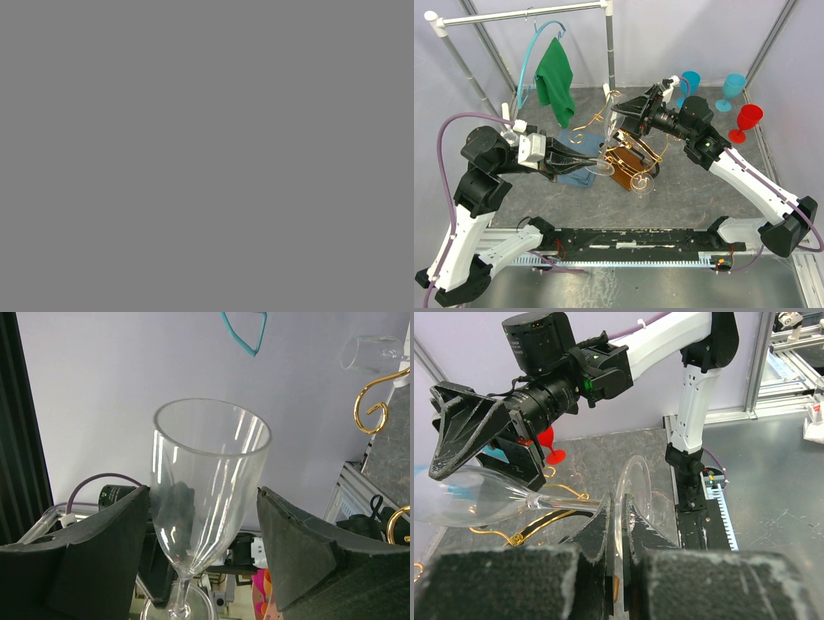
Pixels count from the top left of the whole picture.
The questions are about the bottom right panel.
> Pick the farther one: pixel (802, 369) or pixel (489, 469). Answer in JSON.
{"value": "pixel (802, 369)"}
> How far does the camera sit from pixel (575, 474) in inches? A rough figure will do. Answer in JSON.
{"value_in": 33}
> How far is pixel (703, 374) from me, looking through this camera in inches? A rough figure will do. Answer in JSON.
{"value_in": 18}
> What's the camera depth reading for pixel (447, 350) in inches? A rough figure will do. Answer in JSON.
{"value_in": 31}
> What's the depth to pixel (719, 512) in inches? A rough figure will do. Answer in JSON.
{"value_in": 25}
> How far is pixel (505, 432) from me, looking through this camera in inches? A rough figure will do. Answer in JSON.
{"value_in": 10}
